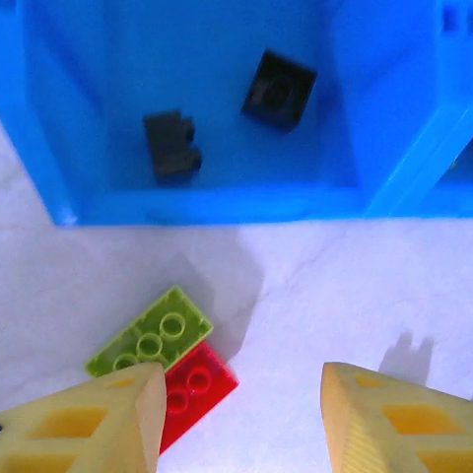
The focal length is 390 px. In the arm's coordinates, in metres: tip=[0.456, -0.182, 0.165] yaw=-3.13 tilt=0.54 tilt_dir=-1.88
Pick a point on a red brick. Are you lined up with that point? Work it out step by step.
Red brick: at (194, 388)
Where the gripper would land: (200, 315)
Offset right in the image ≈ -0.002 m
Offset up in the image ≈ -0.040 m
Image right, in the arm's axes = (cos(yaw), sin(yaw)) = (cos(-3.13), sin(-3.13)) = (-1.000, -0.012)
Image up, in the arm's axes = (-sin(yaw), cos(yaw)) = (0.012, -1.000)
Move = offset right × image right + offset up × image up = -0.002 × (-1.000, -0.012) + (-0.040) × (0.012, -1.000) = (0.002, 0.040) m
Goal = tip + move = (0.456, -0.182) + (0.002, 0.040) = (0.458, -0.142) m
Length of the move = √(0.002² + 0.040²) = 0.040 m
Lined up (within 0.02 m)? 0.040 ≥ 0.02, so no
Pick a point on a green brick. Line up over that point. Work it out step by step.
Green brick: at (149, 333)
Where the gripper would land: (200, 315)
Offset right in the image ≈ -0.027 m
Offset up in the image ≈ -0.010 m
Image right, in the arm's axes = (cos(yaw), sin(yaw)) = (cos(-3.13), sin(-3.13)) = (-1.000, -0.012)
Image up, in the arm's axes = (-sin(yaw), cos(yaw)) = (0.012, -1.000)
Move = offset right × image right + offset up × image up = -0.027 × (-1.000, -0.012) + (-0.010) × (0.012, -1.000) = (0.027, 0.010) m
Goal = tip + move = (0.456, -0.182) + (0.027, 0.010) = (0.483, -0.172) m
Length of the move = √(0.027² + 0.010²) = 0.029 m
Lined up already (within 0.02 m)? 0.029 ≥ 0.02, so no
